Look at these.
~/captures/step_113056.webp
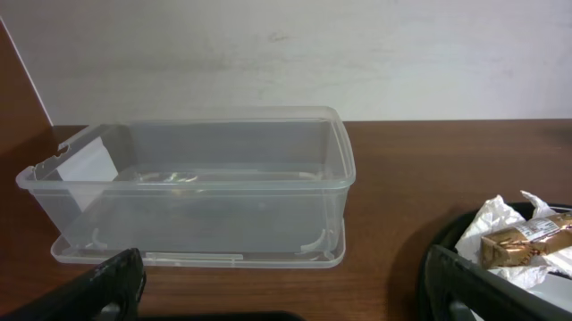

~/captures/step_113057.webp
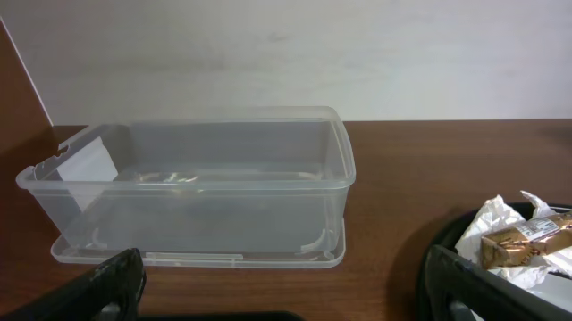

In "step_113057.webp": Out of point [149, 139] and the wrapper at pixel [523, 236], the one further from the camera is point [149, 139].
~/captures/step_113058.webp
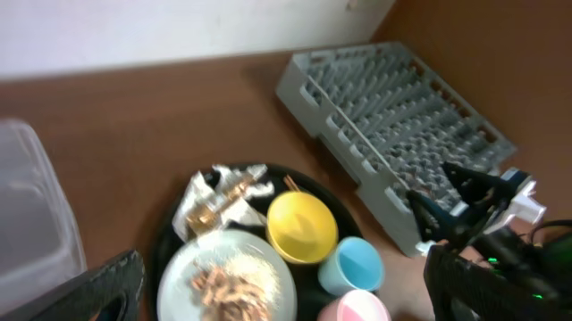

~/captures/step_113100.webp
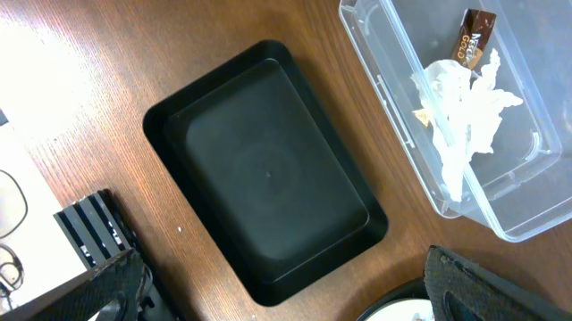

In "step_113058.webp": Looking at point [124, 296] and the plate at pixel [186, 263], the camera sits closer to point [124, 296].
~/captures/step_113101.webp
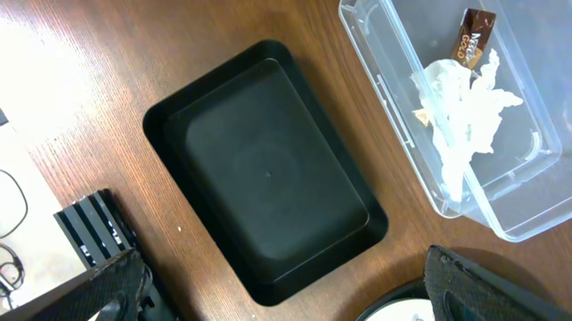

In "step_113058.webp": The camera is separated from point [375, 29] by 1017 millimeters.
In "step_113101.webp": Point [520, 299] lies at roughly 61 millimeters from the camera.
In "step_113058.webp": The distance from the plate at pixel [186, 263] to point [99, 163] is 215 millimeters.
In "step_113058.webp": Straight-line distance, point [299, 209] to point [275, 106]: 279 millimeters.
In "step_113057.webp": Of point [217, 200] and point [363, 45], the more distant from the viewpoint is point [363, 45].
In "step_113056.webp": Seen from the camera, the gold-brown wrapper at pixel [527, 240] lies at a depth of 272 millimeters.
